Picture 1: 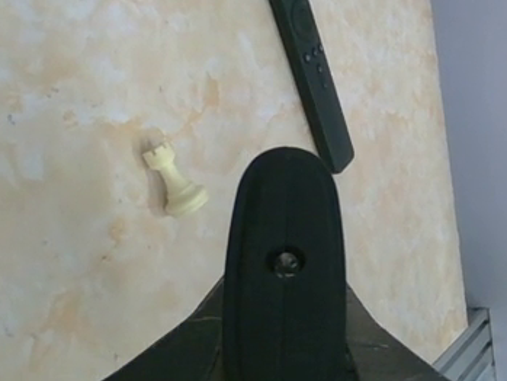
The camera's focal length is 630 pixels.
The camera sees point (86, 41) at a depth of 30.6 centimetres.
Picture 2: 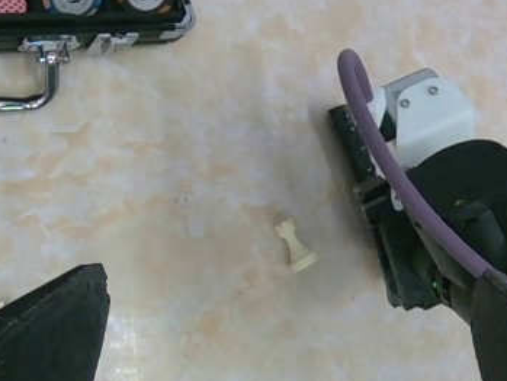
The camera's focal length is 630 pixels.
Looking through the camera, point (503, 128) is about 67.0 centimetres away.
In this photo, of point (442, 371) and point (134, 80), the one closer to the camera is point (134, 80).
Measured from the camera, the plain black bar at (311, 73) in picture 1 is 45.8 centimetres away.
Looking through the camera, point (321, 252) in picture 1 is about 8.8 centimetres away.
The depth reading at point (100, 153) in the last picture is 41.5 centimetres.
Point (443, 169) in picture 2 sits 30.6 centimetres from the camera.
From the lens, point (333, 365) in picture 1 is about 8.1 centimetres away.
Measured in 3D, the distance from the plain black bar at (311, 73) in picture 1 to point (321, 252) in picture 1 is 38.2 centimetres.
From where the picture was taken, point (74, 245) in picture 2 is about 39.2 centimetres away.
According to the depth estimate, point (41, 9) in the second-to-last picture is 28.7 centimetres from the camera.
